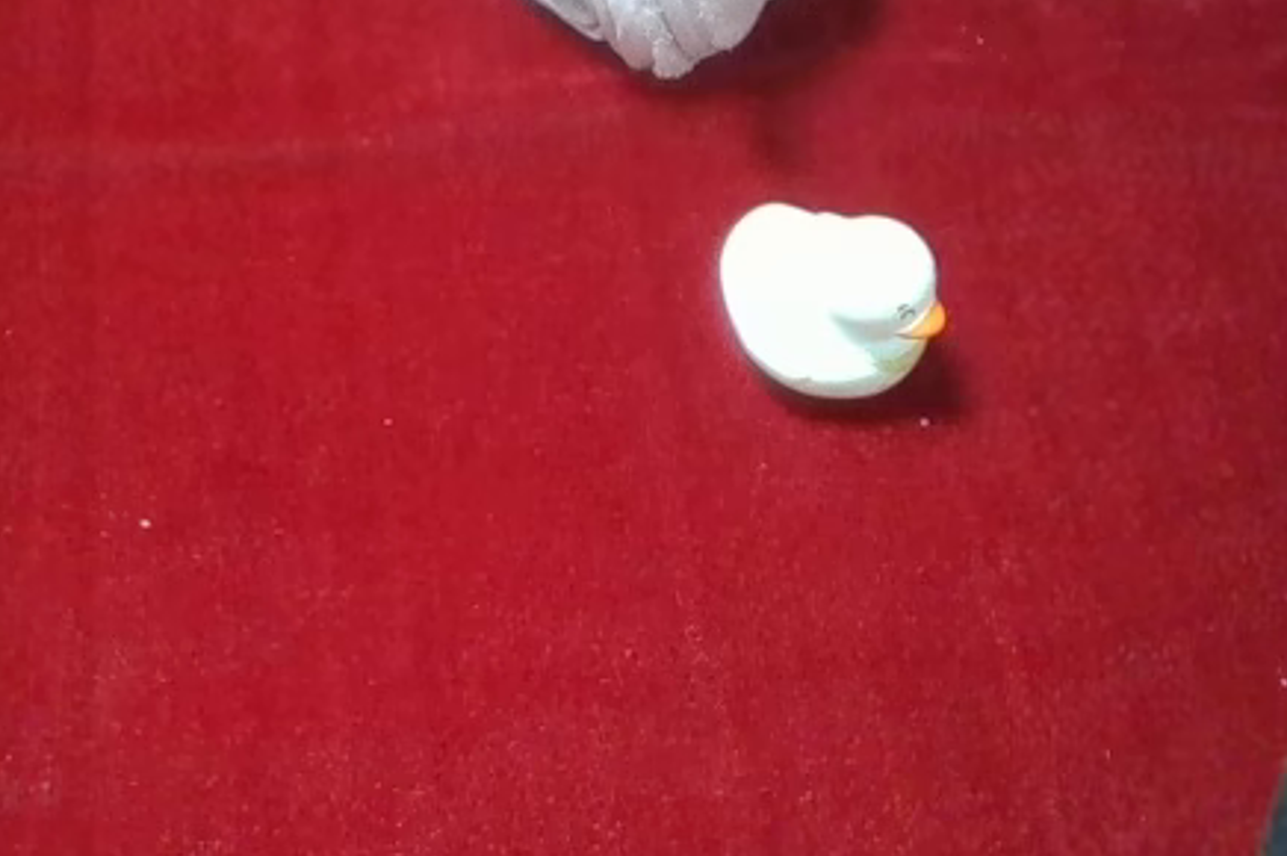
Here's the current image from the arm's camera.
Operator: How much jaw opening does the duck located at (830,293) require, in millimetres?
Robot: 48 millimetres
